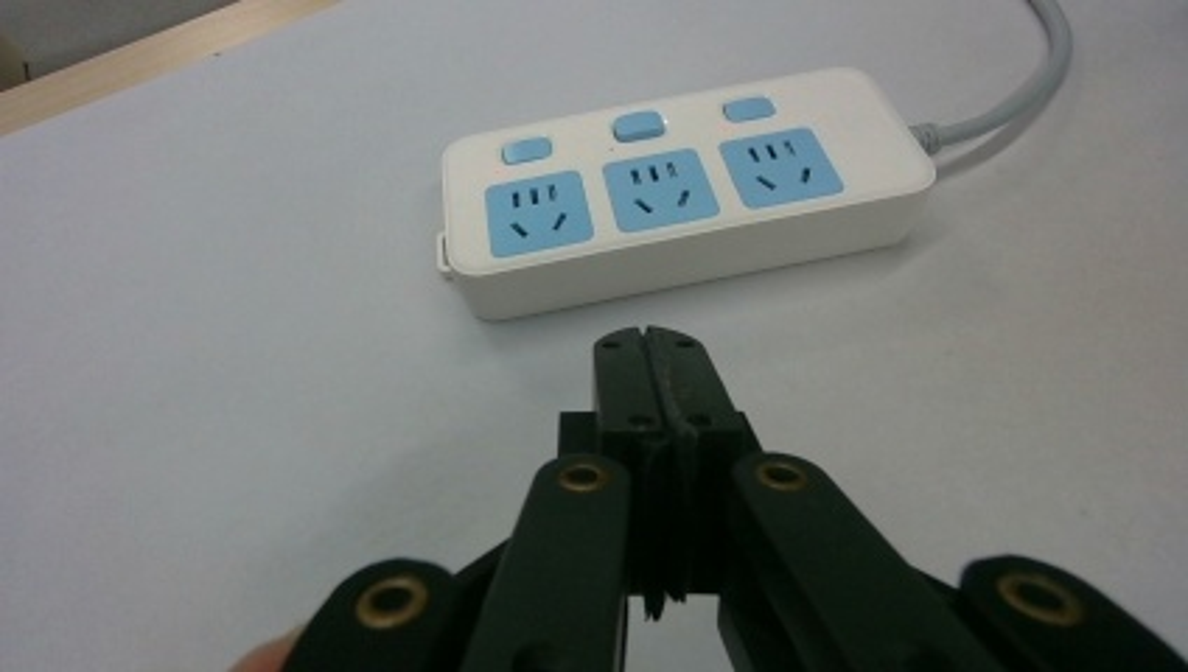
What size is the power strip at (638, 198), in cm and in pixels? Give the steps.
Real span ~ 17.0 cm
Edge pixels: (441, 236), (917, 145)
Span in pixels = sqrt((917 - 441)**2 + (236 - 145)**2) = 485 px
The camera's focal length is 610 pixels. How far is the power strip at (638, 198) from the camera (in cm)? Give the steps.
Distance = focal length * real span / span in pixels = 610 * 17.0 / 485 = 21.4 cm
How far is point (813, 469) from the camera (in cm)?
7.4
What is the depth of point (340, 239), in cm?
24.9
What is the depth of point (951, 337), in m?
0.203
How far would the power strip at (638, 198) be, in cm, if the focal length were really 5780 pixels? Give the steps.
Distance = focal length * real span / span in pixels = 5780 * 17.0 / 485 = 202.6 cm
